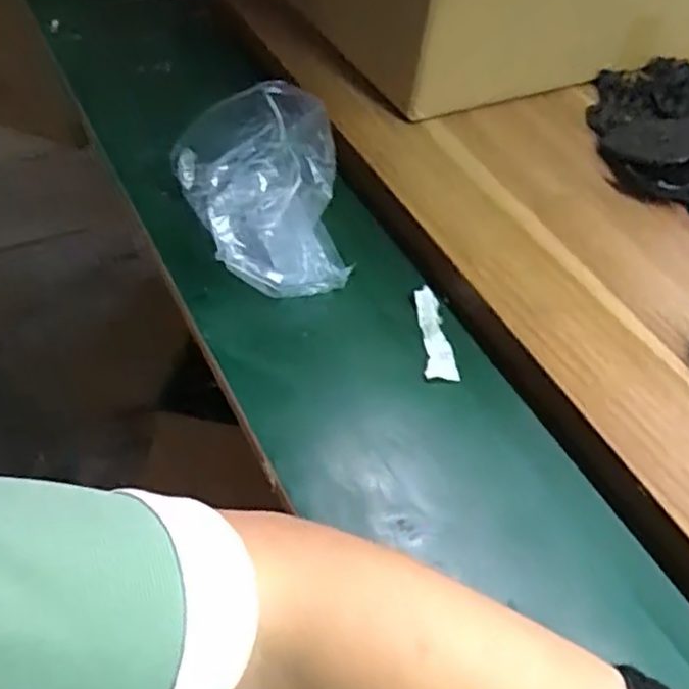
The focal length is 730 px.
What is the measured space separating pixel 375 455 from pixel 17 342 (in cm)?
108.3

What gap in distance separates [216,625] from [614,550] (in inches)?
10.13

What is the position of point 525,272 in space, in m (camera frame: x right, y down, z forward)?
(0.124, -0.050, 0.507)

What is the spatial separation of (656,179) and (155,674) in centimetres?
54.9

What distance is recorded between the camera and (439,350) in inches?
19.88

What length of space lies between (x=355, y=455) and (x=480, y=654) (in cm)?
20.4

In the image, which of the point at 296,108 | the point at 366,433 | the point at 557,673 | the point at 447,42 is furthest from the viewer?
the point at 447,42

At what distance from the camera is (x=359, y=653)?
24.6cm

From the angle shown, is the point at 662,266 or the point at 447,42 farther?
the point at 447,42

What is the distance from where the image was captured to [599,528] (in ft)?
1.373

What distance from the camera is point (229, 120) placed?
0.553 meters

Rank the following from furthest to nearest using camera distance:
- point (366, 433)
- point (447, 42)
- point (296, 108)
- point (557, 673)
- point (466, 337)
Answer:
point (447, 42) → point (296, 108) → point (466, 337) → point (366, 433) → point (557, 673)

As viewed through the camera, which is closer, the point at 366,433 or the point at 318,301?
the point at 366,433

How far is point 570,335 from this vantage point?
492mm

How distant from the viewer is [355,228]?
569 mm

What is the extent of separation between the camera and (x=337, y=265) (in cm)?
52.1

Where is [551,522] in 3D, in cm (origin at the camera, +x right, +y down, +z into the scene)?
(12.2, 10.5, 42.6)

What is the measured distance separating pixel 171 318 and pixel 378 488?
3.016 feet

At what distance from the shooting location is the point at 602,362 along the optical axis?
0.481m

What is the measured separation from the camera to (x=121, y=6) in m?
0.818

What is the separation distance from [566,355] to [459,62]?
32.6 cm

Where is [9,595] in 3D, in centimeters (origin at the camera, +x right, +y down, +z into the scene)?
(-9.5, 7.1, 20.5)

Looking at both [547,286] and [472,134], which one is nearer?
[547,286]
